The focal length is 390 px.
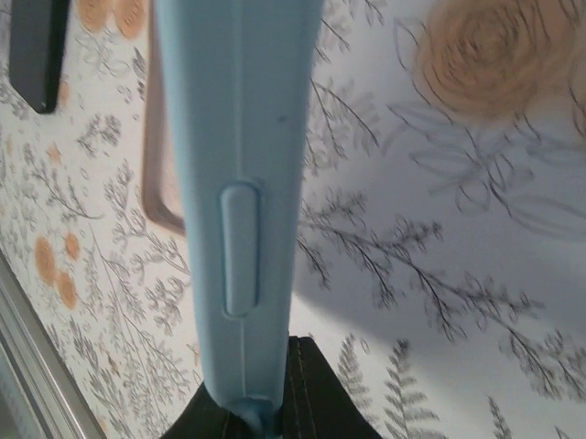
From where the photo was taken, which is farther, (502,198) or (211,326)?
(502,198)

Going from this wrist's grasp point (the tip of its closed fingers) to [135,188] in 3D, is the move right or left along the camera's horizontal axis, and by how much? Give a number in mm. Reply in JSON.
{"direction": "left", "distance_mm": 83}

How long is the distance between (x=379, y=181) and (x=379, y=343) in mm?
55

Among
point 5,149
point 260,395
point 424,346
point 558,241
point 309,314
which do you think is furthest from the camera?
point 5,149

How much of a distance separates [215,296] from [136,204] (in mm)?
186

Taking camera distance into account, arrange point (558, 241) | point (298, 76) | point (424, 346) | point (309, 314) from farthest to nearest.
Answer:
1. point (309, 314)
2. point (424, 346)
3. point (558, 241)
4. point (298, 76)

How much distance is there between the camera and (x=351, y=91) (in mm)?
131

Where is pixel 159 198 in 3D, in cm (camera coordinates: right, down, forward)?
(-6.7, -1.1, 19.3)

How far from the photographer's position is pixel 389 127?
0.410 feet

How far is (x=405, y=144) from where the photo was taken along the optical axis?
0.123 m

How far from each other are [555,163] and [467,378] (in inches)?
2.58

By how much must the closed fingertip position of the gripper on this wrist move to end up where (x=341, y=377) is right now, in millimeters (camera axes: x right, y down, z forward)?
(23, 24, 52)

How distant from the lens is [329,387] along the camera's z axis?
2.68 inches

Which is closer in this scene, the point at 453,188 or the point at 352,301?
the point at 453,188

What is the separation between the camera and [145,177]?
19.0 centimetres

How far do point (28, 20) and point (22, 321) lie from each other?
0.264 m

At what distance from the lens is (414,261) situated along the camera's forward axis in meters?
0.125

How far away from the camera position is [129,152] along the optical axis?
0.698ft

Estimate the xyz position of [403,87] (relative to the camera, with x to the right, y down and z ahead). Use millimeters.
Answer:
(33, -40, 121)

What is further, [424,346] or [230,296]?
[424,346]

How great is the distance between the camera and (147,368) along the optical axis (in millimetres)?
230

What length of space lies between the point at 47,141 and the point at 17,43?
7.1 centimetres

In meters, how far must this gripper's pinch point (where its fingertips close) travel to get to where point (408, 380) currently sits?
0.060

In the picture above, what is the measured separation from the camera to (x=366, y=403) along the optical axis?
14.2 cm

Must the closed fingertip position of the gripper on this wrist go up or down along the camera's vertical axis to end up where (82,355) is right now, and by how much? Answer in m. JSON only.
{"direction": "down", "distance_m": 0.067}

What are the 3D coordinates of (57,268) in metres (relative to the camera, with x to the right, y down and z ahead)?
(-0.184, 0.038, 0.291)

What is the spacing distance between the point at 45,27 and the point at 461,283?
276 mm
